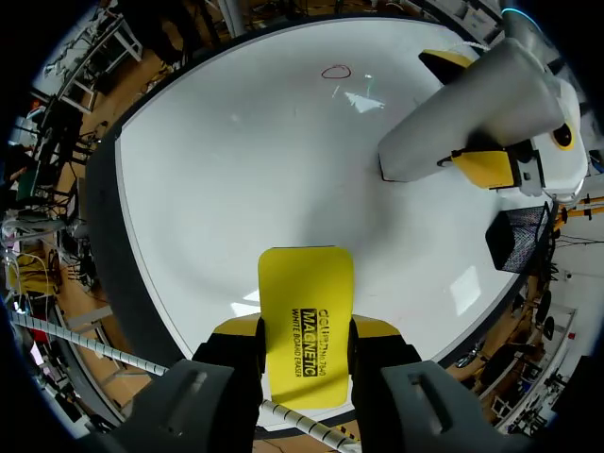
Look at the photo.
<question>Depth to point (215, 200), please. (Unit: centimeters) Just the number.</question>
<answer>20.3</answer>
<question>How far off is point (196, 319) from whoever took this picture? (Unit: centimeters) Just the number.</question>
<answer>19.9</answer>
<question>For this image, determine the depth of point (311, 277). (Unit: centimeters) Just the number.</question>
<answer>9.2</answer>
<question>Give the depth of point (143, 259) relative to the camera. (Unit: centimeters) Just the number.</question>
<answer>20.1</answer>
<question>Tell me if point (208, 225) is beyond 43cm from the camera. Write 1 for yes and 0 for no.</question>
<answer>0</answer>
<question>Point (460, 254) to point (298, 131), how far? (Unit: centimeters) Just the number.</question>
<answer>25.1</answer>
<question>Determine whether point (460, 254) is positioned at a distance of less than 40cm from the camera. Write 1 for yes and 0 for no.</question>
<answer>1</answer>
